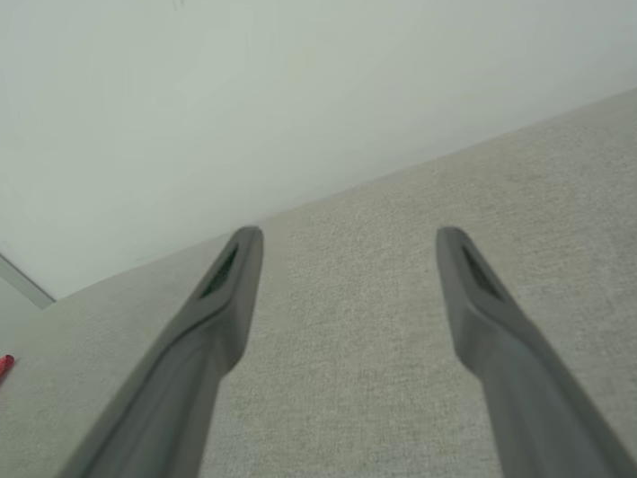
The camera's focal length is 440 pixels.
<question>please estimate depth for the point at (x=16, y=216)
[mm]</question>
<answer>832 millimetres</answer>
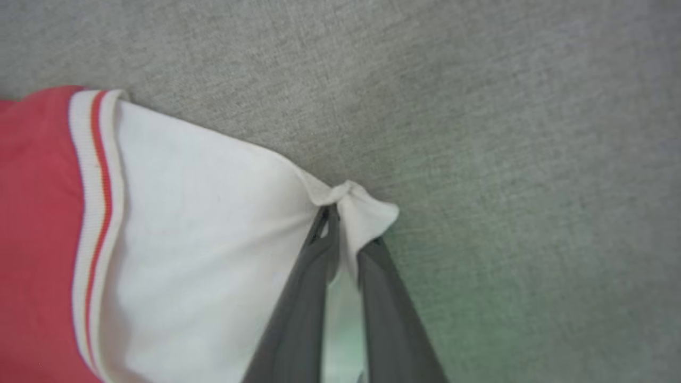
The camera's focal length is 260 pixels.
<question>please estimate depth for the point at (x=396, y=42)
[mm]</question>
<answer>88 millimetres</answer>
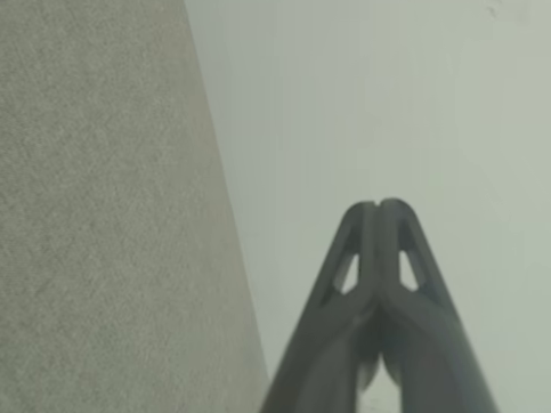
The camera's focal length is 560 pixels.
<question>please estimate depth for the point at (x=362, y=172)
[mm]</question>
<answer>664 millimetres</answer>
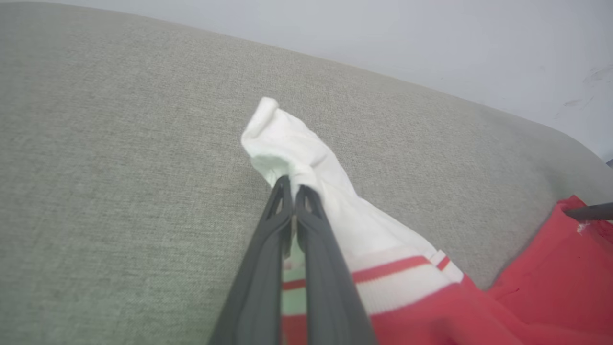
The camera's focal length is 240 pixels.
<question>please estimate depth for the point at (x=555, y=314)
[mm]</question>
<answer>157 millimetres</answer>
